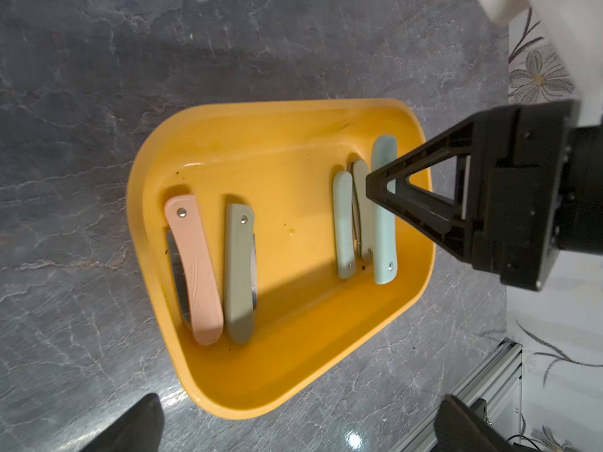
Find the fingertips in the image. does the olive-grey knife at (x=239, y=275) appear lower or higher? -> The olive-grey knife at (x=239, y=275) is higher in the image.
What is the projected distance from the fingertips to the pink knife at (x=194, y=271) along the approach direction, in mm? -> 103 millimetres or so.
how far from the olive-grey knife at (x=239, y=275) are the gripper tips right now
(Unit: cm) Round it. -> Distance is 13 centimetres.
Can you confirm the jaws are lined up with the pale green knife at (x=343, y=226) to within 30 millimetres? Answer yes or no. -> no
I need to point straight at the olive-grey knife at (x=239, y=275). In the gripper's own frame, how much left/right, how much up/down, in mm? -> It's 41 millimetres left and 23 millimetres down in the gripper's frame.
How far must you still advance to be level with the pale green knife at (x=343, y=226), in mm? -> The pale green knife at (x=343, y=226): 193 millimetres.
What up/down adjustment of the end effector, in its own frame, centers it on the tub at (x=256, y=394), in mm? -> The up/down offset of the tub at (x=256, y=394) from the tool axis, in the gripper frame, is 64 millimetres down.
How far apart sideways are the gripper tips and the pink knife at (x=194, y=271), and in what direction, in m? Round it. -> From here, 0.07 metres left.
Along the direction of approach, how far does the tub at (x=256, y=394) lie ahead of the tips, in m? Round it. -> 0.06 metres from the fingertips.
